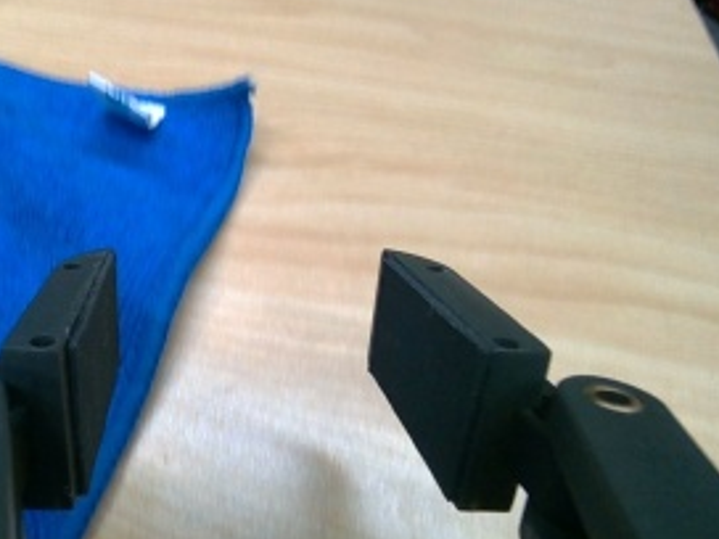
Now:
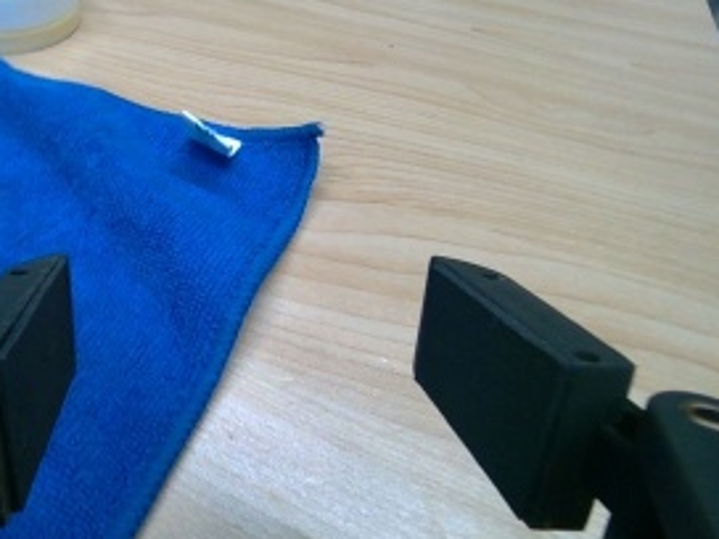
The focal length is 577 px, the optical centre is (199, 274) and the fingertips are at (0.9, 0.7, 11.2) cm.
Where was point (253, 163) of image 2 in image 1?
[179, 132]
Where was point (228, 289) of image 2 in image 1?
[152, 282]
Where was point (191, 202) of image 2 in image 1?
[107, 183]
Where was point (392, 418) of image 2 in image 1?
[341, 410]
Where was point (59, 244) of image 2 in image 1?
out of view
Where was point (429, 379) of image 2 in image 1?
[380, 369]
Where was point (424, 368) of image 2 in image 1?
[376, 360]
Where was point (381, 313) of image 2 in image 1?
[336, 293]
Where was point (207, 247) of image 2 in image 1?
[126, 234]
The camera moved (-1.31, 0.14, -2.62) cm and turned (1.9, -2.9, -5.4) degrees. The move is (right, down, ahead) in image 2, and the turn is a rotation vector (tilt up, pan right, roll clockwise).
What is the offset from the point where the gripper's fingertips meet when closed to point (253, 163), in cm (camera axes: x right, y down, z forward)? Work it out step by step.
Match in image 1: (179, 132)
Lens distortion: small
Corrected for the turn = (179, 132) rotated by (-1.9, 2.9, 5.4) degrees = (221, 152)
Parallax in x = 221 - 253 = -32 px
Pixels from centre = 221 - 199 = 22 px
Depth = (focal length * move right - pixels from centre * move ahead) / parallax = (577 * (-1.31) - 22 * (-2.62)) / (-32) = (-755.87 - (-57.64)) / (-32) = -698.23 / (-32) = 21.8 cm
Right of the camera = (x - centre x) * depth / focal length = (253 - 199) * 21.8 / 577 = 2.0 cm
Down from the camera = (y - centre y) * depth / focal length = (163 - 274) * 21.8 / 577 = -4.2 cm
Offset = (right, down, depth) - fingertips = (2.0, -4.2, 21.8) - (0.9, 0.7, 11.2) = (1.1, -4.9, 10.6) cm
Between the fingers? no
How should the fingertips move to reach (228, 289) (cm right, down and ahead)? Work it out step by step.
Match in image 1: (152, 282)
Lens distortion: small
Corrected for the turn = (152, 282) rotated by (-1.9, 2.9, 5.4) degrees = (180, 298)
Parallax in x = 180 - 228 = -48 px
Pixels from centre = 180 - 199 = -19 px
Depth = (focal length * move right - pixels from centre * move ahead) / parallax = (577 * (-1.31) - (-19) * (-2.62)) / (-48) = (-755.87 - 49.78) / (-48) = -805.65 / (-48) = 16.8 cm
Right of the camera = (x - centre x) * depth / focal length = (228 - 199) * 16.8 / 577 = 0.8 cm
Down from the camera = (y - centre y) * depth / focal length = (289 - 274) * 16.8 / 577 = 0.4 cm
Offset = (right, down, depth) - fingertips = (0.8, 0.4, 16.8) - (0.9, 0.7, 11.2) = (-0.1, -0.3, 5.6) cm
Between the fingers? no
